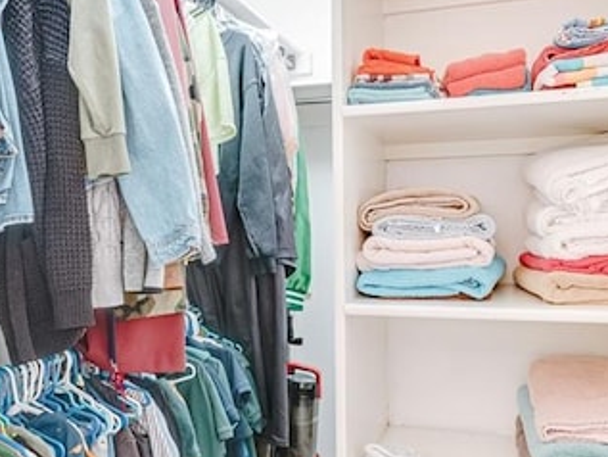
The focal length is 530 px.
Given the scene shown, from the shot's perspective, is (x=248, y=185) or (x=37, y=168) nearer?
(x=37, y=168)

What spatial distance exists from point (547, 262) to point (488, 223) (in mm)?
130

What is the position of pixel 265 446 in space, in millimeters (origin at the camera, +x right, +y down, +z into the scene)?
(-138, 829, 2025)

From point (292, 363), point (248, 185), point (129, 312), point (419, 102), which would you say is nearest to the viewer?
point (419, 102)

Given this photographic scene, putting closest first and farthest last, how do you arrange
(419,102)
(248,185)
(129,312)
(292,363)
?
(419,102)
(129,312)
(248,185)
(292,363)

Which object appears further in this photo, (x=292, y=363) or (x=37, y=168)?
(x=292, y=363)

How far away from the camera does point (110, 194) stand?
1.03 meters

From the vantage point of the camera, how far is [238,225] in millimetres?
1644

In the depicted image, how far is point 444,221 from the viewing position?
1.01m

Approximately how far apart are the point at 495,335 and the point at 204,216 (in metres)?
0.71

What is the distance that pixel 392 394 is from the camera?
4.19 feet

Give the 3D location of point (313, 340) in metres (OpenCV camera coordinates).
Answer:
(0.05, 0.45, 2.14)

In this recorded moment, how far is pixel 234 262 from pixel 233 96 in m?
0.50

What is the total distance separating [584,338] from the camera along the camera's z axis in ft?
3.75

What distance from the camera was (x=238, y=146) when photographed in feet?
5.27

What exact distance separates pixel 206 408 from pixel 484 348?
0.89 metres

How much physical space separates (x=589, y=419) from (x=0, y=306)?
1.06 meters

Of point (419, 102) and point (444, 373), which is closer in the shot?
point (419, 102)

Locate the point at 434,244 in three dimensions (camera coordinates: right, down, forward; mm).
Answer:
(247, 31, 980)

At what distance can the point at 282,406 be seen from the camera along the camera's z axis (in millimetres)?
1852

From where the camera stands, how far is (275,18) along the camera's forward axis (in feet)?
7.59

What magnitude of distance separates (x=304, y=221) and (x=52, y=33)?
110 cm

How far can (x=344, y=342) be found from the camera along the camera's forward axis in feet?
3.11
